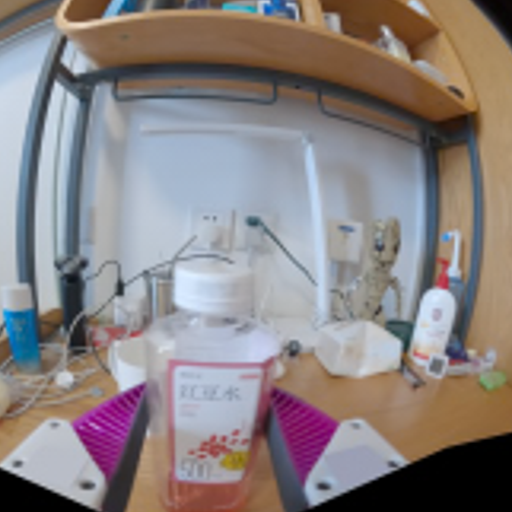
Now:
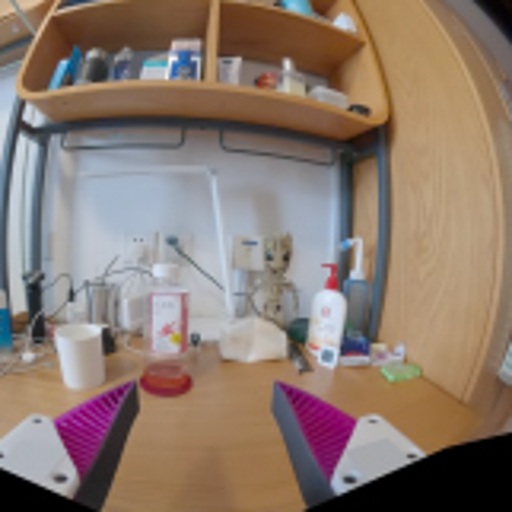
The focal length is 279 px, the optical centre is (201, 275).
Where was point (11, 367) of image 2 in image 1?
[39, 396]
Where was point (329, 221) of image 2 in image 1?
[415, 209]
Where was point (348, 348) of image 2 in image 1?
[449, 355]
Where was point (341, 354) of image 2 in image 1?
[449, 363]
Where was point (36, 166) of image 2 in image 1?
[75, 126]
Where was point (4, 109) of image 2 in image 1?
[33, 69]
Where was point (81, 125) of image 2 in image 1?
[140, 70]
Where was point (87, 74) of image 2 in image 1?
[154, 7]
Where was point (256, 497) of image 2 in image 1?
out of view
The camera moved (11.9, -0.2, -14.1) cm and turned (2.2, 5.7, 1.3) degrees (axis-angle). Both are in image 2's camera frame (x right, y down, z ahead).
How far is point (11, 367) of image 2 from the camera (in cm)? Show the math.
Same point in image 1: (39, 396)
Lens distortion: too large to triangulate
Estimated depth ≈ 39.0 cm
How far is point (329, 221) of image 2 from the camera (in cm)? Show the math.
Same point in image 1: (415, 209)
Lens distortion: too large to triangulate
Estimated depth ≈ 73.1 cm
